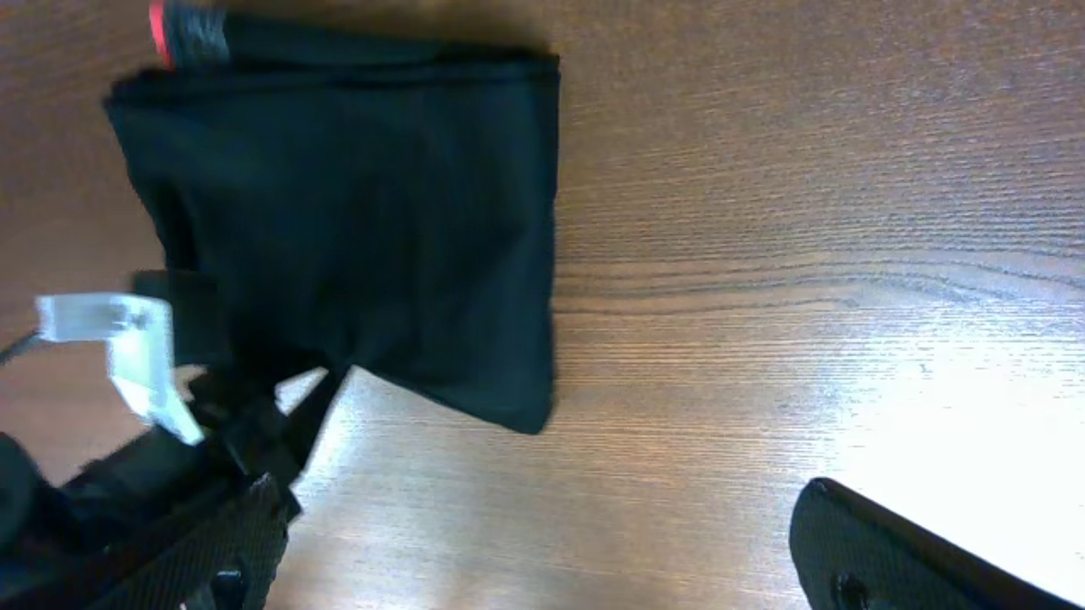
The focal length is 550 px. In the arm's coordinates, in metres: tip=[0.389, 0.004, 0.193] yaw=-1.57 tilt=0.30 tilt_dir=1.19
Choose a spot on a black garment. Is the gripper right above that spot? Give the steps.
Black garment: at (341, 155)
Spot straight below the gripper: (651, 251)
Offset right in the image ~ -0.170 m
Offset up in the image ~ 0.045 m
Image right, in the arm's axes = (cos(yaw), sin(yaw)) = (cos(-1.57), sin(-1.57)) = (0.001, -1.000)
Image up, in the arm's axes = (-sin(yaw), cos(yaw)) = (1.000, 0.001)
Move = offset right * image right + offset up * image up = -0.170 * (0.001, -1.000) + 0.045 * (1.000, 0.001) = (0.045, 0.170) m
Goal = tip + move = (0.389, 0.004) + (0.045, 0.170) = (0.434, 0.174) m
Length of the move = sqrt(0.045**2 + 0.170**2) = 0.176 m
Lined up (within 0.02 m)? 0.176 >= 0.02, so no
